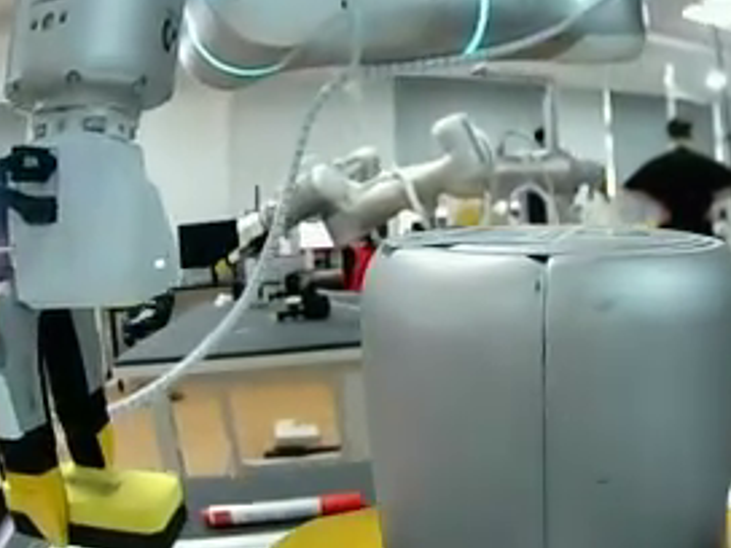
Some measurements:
* **point (262,350) distance from viewpoint:** 1.34 m
* **point (506,307) compared to point (92,253), nearer:** Point (506,307)
* **deeper object, point (167,334) vs point (345,138):** Point (345,138)
